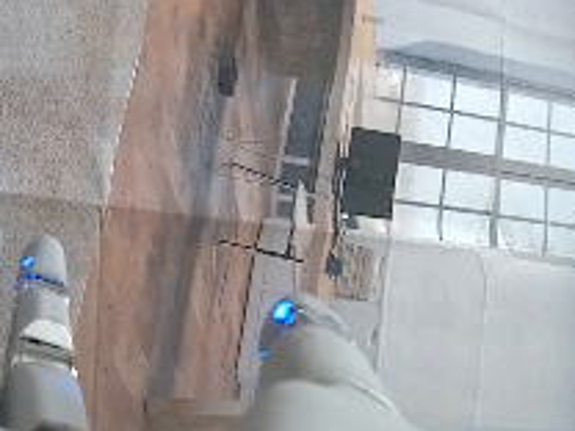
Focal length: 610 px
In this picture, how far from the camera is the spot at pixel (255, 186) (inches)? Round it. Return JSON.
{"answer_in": 23}
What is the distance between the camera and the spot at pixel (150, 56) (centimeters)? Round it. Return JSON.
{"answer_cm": 52}
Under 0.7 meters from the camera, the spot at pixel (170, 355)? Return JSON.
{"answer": true}
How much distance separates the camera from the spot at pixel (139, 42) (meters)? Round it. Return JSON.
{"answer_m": 0.52}
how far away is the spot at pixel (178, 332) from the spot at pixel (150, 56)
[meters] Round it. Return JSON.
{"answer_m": 0.22}
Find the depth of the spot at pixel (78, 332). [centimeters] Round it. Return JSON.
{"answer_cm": 48}
